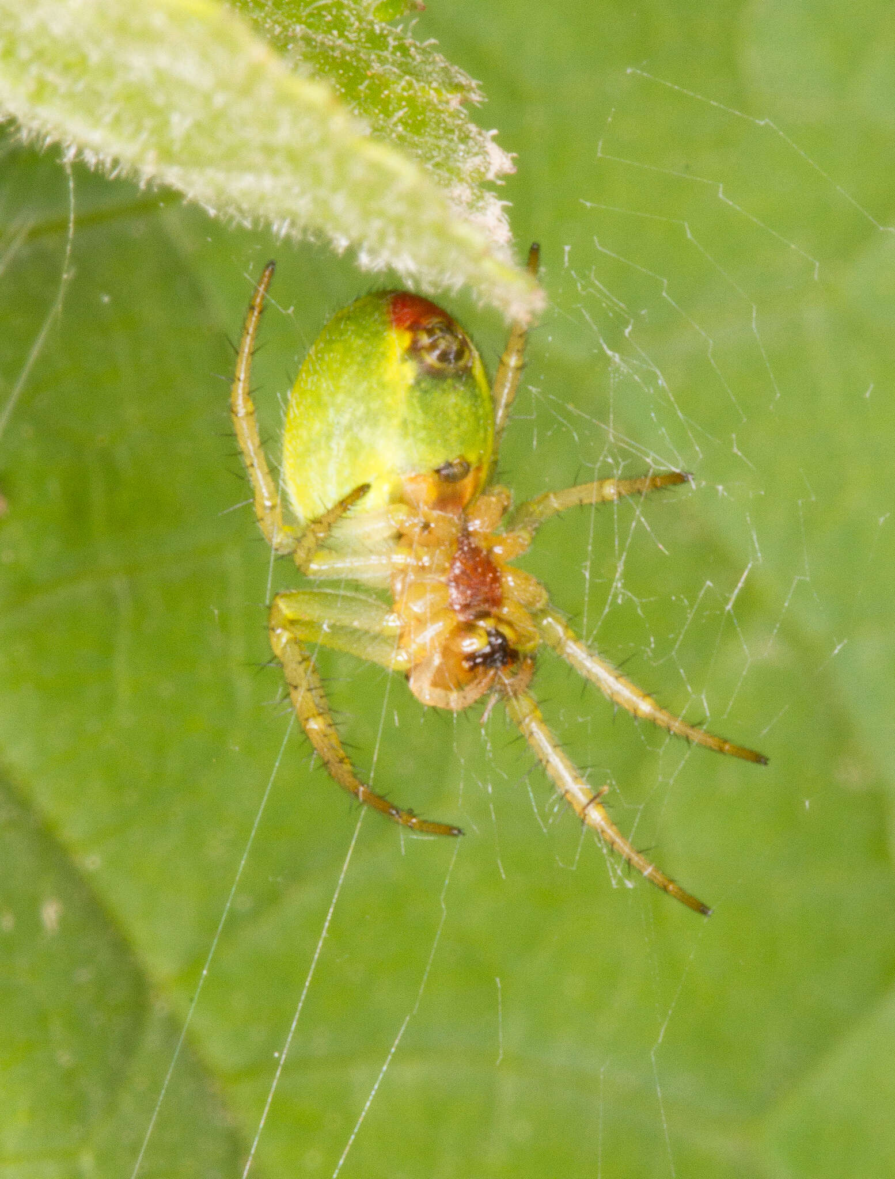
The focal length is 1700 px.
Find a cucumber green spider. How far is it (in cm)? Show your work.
Position in the image: (424, 537)
Opposite edges: (272, 264), (697, 911)
Size in the image = √((697 − 272)² + (911 − 264)²) = 774 px
Physical size ≈ 1.1 cm
Distance from the camera = focal length × physical size ÷ size in the image = 1700 × 1.1 ÷ 774 = 2.4 cm
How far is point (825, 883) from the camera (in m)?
0.029
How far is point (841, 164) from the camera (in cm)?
2.8
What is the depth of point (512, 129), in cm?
2.8
